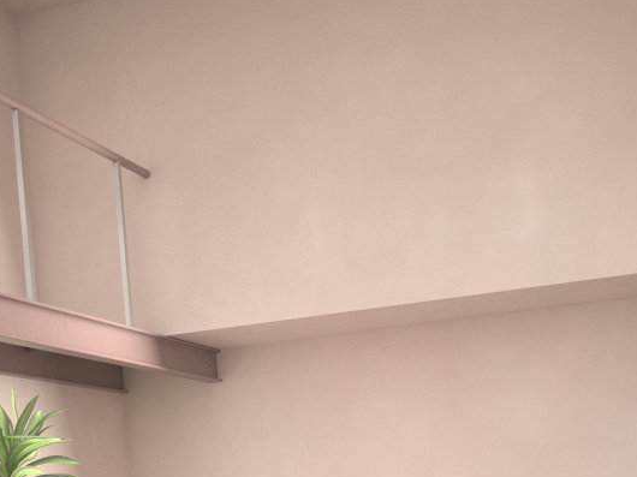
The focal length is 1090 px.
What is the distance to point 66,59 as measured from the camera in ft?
23.6

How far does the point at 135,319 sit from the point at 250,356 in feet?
2.67

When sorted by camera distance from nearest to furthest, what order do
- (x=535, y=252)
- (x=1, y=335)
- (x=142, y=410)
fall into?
(x=1, y=335) < (x=535, y=252) < (x=142, y=410)

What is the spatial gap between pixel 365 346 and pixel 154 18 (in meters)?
2.24

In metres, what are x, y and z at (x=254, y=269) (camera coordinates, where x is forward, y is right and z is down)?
(6.48, -0.37, 0.18)

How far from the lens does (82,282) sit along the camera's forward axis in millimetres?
6878

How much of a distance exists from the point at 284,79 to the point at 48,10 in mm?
1627

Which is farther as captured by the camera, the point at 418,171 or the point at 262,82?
the point at 262,82

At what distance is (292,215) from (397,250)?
66 cm

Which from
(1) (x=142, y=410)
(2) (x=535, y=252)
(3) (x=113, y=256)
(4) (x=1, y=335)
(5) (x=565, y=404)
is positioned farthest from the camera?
(1) (x=142, y=410)

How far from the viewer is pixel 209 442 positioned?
280 inches

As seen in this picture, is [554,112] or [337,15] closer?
[554,112]

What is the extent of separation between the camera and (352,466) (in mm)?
6719

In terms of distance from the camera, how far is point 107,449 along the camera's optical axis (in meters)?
7.11

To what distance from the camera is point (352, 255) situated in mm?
6266

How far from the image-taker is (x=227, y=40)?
6820 millimetres

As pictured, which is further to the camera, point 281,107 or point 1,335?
point 281,107

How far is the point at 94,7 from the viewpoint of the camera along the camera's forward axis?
7.20m

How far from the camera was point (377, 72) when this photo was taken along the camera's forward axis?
6428 millimetres

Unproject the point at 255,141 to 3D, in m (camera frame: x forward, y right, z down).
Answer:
(6.63, -0.35, -0.52)

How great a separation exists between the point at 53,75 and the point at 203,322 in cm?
181

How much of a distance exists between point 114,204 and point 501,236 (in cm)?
237

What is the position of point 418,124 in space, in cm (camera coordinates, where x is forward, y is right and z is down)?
(628, 55, -60)
